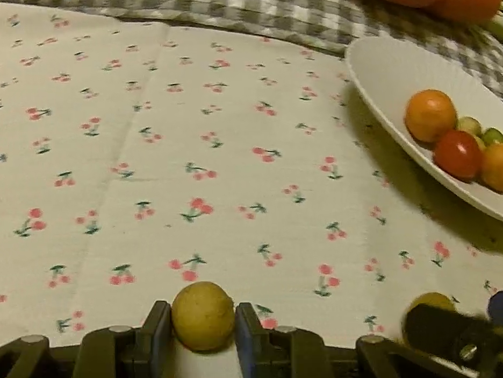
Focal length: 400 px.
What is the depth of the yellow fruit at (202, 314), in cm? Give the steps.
Real size ≈ 2.6 cm
Opposite edges: (202, 281), (202, 351)
Size in the image = 351 - 281 = 70 px
Distance from the camera = focal length * real size / size in the image = 400 * 2.6 / 70 = 14.9 cm
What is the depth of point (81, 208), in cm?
19.6
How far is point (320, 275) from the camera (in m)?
0.192
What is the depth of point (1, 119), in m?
0.229
